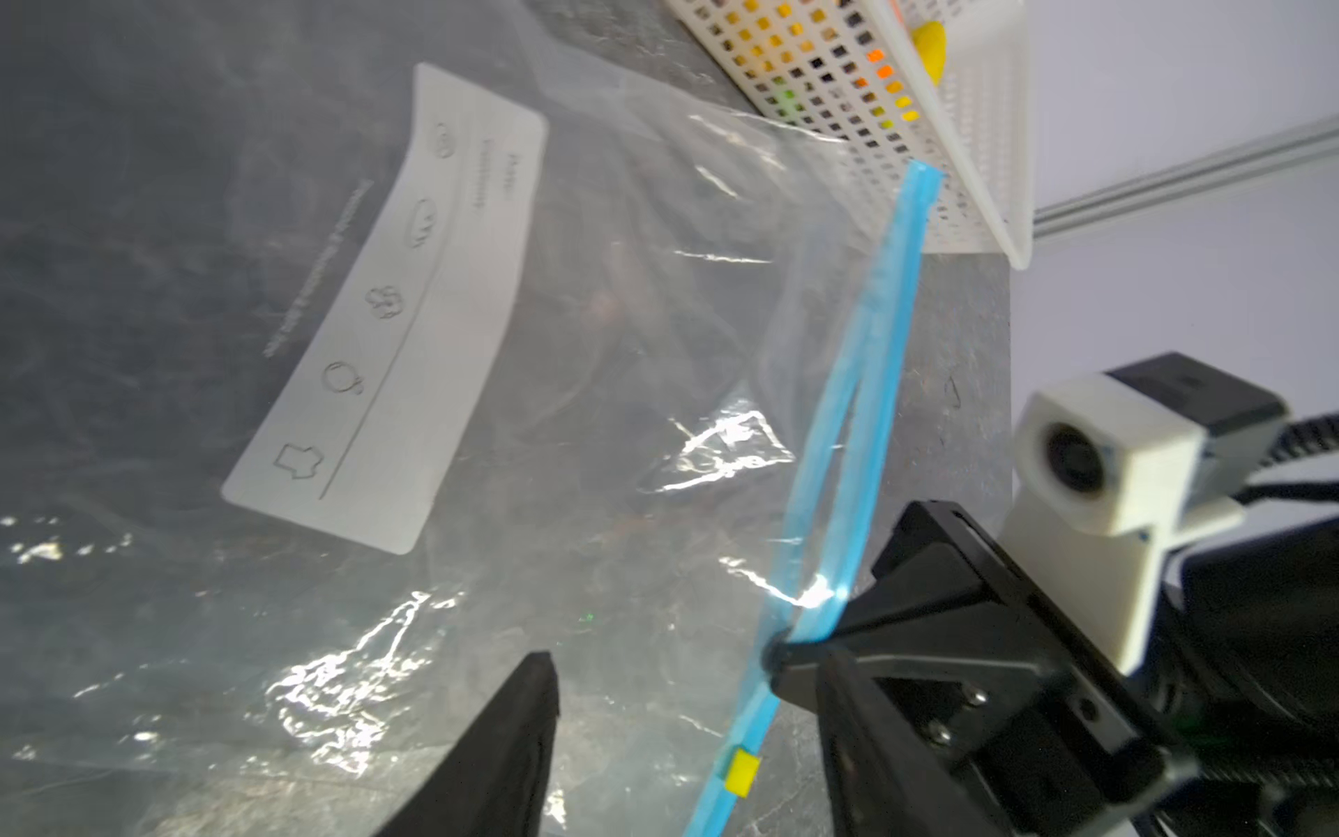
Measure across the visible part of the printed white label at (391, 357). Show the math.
Actual span ≈ 17.2 cm
Endpoints: (313, 527), (509, 102)
Span in pixels = √((509 - 313)² + (527 - 102)²) = 468 px
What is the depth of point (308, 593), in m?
0.15
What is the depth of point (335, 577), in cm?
15.3
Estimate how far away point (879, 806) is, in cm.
6.1
